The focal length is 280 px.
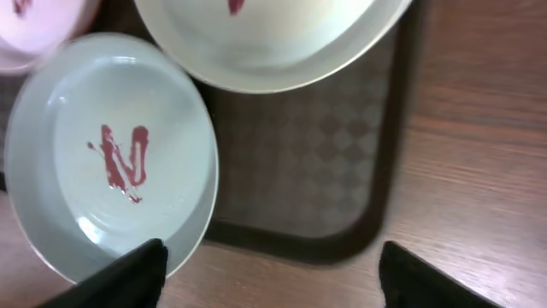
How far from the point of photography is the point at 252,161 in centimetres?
20.3

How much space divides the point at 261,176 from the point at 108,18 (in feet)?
0.571

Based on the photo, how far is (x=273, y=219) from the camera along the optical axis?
0.204 meters

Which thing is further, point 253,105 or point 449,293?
point 253,105

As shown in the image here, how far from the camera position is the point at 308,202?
19.5cm

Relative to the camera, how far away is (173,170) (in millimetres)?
207

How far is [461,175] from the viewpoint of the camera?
0.170 m

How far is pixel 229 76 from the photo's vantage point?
0.596ft

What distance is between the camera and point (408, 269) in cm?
7.5

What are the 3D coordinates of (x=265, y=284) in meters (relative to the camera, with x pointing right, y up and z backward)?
(-0.004, -0.102, -0.215)

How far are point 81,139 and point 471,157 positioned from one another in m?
0.286

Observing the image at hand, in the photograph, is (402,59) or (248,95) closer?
(402,59)

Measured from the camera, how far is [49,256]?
0.701 ft

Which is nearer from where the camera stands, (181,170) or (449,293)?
(449,293)

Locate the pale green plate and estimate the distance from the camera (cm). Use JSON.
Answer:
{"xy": [266, 43], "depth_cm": 18.6}

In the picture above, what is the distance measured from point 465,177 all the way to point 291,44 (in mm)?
138

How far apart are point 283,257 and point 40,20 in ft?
0.911

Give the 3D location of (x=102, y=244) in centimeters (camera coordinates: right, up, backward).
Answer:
(-14.0, -7.6, -22.8)
